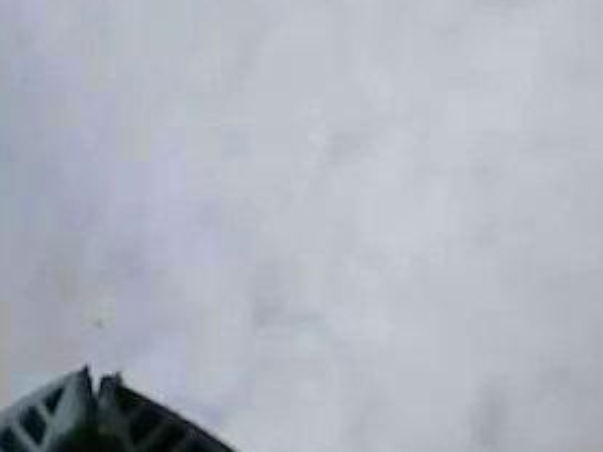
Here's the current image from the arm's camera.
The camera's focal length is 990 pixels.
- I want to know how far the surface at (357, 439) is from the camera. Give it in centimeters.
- 13.8 centimeters or so.
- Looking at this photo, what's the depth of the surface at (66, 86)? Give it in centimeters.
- About 12.3 centimeters from the camera.
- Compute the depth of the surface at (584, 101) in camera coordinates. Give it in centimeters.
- The depth is 13.7 centimeters.
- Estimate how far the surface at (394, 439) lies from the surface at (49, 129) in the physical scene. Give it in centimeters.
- Approximately 6.2 centimeters.
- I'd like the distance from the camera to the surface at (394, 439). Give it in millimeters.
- Close to 139 millimeters.
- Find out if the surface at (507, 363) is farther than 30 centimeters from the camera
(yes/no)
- No.
